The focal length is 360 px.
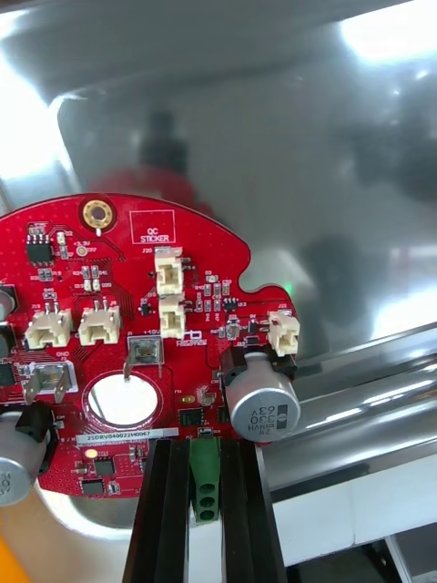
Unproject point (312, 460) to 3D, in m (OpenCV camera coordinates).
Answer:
(0.053, 0.092, 0.183)

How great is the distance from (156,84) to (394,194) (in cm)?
11.4

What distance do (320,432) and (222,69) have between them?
18.2 centimetres

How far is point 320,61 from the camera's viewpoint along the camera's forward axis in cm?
14.0

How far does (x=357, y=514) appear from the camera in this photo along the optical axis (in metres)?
0.238

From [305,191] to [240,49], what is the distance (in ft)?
0.202

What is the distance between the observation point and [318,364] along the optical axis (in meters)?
0.190

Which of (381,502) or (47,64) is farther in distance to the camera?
(381,502)

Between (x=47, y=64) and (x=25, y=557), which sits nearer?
(x=47, y=64)

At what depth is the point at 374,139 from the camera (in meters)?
0.153

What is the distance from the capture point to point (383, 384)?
7.83 inches

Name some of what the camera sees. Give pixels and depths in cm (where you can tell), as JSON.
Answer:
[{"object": "silver capacitor", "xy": [259, 405]}, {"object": "round red circuit board", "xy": [137, 301], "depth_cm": 9.5}, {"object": "green terminal block", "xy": [205, 478]}]

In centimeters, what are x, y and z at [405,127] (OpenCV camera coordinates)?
(8.4, -6.7, 15.3)

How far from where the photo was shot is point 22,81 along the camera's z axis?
0.424 feet

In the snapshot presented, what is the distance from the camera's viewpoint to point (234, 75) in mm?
138

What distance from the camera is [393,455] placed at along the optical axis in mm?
180

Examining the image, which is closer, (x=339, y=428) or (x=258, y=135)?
(x=258, y=135)

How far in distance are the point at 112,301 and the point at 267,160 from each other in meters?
0.094
